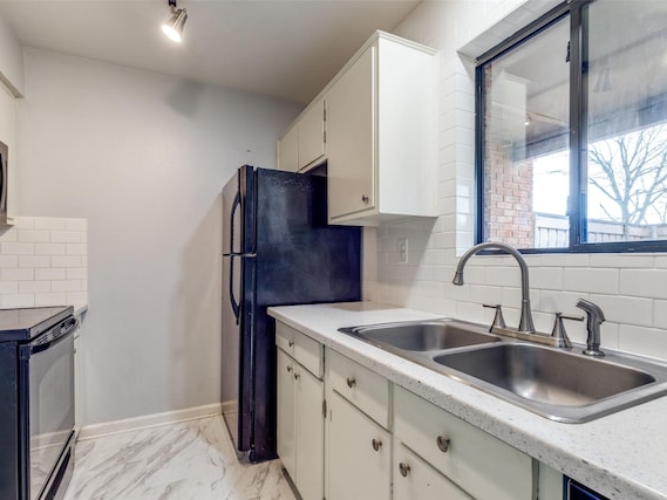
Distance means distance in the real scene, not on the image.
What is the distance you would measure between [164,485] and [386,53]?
239 cm

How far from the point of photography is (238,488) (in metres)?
1.78

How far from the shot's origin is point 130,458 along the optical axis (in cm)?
206

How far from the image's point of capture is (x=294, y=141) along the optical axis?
249 centimetres

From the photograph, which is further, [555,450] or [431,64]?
[431,64]

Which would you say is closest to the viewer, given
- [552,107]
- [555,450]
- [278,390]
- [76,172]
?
[555,450]

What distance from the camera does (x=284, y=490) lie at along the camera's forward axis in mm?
1768

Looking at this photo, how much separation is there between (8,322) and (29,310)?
428mm

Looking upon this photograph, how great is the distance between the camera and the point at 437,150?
1.73m

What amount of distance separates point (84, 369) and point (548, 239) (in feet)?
9.08

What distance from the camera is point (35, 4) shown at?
181 centimetres

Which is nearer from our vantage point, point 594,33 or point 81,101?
point 594,33

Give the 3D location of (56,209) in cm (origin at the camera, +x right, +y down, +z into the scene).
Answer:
(-175, -26, 222)

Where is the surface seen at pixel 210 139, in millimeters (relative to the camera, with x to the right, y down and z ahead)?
(-915, -821, 2609)

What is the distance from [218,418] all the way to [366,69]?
2.47m

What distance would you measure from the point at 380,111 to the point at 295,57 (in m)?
1.06

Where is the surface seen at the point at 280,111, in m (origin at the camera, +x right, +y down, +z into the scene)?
(-0.43, -1.12, 2.85)

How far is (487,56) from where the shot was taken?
5.39ft

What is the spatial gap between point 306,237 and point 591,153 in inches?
54.6

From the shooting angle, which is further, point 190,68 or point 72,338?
point 190,68

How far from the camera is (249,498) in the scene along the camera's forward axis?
5.63 ft

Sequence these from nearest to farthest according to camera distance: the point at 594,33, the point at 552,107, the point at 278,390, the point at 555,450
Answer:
the point at 555,450 → the point at 594,33 → the point at 552,107 → the point at 278,390

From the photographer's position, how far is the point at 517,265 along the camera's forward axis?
1384 millimetres
